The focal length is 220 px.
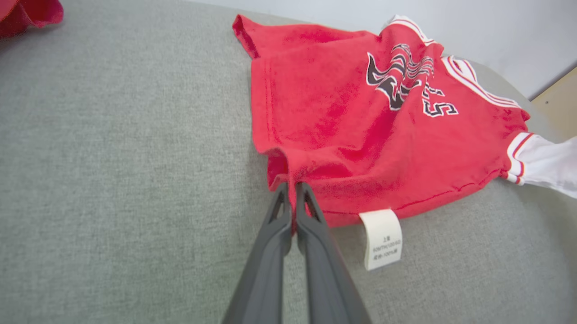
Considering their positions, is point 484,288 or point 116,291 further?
point 484,288

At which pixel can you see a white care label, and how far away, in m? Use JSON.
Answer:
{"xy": [382, 239], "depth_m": 0.111}

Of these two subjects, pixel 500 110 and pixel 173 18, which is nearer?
pixel 173 18

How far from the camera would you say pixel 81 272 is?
95 millimetres

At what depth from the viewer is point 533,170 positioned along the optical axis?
213 millimetres

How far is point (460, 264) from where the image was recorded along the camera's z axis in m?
0.155

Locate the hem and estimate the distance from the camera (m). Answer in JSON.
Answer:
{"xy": [260, 108], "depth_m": 0.170}

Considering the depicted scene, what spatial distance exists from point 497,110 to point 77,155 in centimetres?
43.4

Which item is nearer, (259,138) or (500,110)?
(259,138)

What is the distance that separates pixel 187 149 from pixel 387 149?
0.463ft

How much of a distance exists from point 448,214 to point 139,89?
257 millimetres

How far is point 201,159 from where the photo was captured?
13.8 cm

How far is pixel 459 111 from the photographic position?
258mm

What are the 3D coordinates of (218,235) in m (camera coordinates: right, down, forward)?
(-0.036, 0.042, 0.118)

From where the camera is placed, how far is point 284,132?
0.164 meters

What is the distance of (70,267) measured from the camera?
0.095 metres

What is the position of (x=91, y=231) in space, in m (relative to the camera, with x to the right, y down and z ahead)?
(-0.094, 0.036, 0.104)

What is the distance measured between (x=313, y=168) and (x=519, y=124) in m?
0.324

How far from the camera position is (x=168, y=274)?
104 mm
